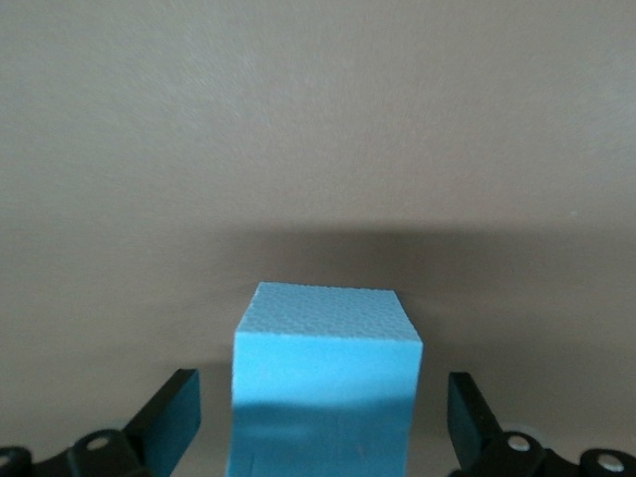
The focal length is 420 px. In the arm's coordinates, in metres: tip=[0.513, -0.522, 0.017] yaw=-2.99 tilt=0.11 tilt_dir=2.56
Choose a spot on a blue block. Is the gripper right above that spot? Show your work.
Blue block: at (323, 384)
Going straight down, the gripper lands at: (325, 379)
Error right in the picture ≈ 0.000 m
Error up in the picture ≈ 0.017 m
Picture right, in the arm's axes = (cos(yaw), sin(yaw)) = (cos(-2.99), sin(-2.99)) = (-0.989, -0.151)
Picture up, in the arm's axes = (-sin(yaw), cos(yaw)) = (0.151, -0.989)
Move = error right × picture right + error up × picture up = 0.000 × (-0.989, -0.151) + 0.017 × (0.151, -0.989) = (0.003, -0.017) m
Goal = tip + move = (0.513, -0.522) + (0.003, -0.017) = (0.516, -0.539) m
Distance to move = √(0.003² + (-0.017)²) = 0.017 m
Lined up (within 0.02 m)? 0.017 < 0.02, so yes
